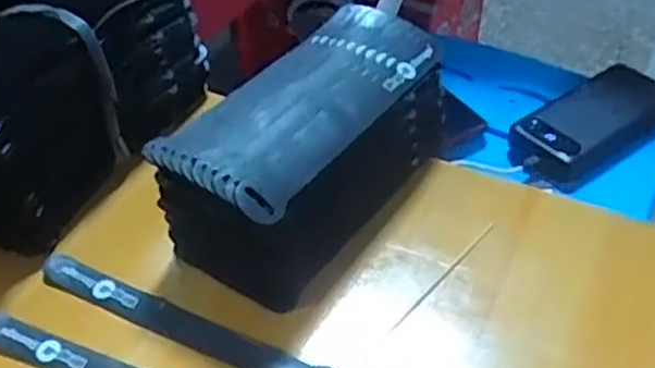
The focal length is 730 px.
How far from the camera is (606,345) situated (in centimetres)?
54.9

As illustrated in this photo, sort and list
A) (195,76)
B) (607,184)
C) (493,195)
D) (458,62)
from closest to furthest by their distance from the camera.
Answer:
(493,195)
(195,76)
(607,184)
(458,62)

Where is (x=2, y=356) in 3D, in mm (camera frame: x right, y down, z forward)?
(-186, 99, 427)

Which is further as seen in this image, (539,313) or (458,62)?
(458,62)

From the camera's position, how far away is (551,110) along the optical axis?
0.703 m

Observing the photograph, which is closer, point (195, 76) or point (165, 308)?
point (165, 308)

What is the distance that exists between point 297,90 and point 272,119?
3.3cm

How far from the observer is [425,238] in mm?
515

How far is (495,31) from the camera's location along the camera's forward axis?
2.558m

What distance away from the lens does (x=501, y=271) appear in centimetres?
53.7

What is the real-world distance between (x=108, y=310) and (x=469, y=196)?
0.246m

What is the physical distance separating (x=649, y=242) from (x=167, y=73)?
0.379 metres

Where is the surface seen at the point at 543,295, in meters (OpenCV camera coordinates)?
(0.160, 0.082, 0.541)

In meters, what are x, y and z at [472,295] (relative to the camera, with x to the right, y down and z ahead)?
(0.110, 0.085, 0.556)

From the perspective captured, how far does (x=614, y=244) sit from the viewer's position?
50.1 cm

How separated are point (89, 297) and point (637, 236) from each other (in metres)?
0.361

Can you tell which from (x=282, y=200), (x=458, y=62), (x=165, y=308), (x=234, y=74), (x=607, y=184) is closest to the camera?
(x=282, y=200)

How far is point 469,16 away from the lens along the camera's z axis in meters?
1.700

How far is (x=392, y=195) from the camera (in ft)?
1.628

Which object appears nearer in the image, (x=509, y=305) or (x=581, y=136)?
(x=509, y=305)

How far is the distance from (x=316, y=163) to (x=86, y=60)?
190 millimetres

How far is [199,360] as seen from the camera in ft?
1.342

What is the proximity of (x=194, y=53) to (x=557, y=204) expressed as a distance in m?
0.313
